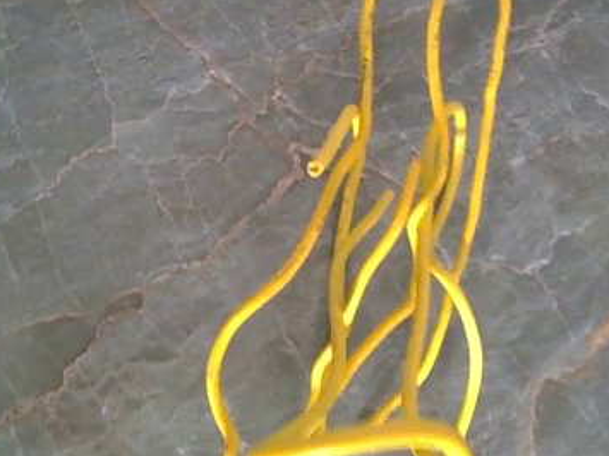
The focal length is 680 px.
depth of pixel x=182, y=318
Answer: 16.4 cm
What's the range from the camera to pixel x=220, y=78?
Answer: 17.7 cm
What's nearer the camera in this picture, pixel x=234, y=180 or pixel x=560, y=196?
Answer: pixel x=234, y=180
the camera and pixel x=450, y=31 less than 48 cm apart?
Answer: yes
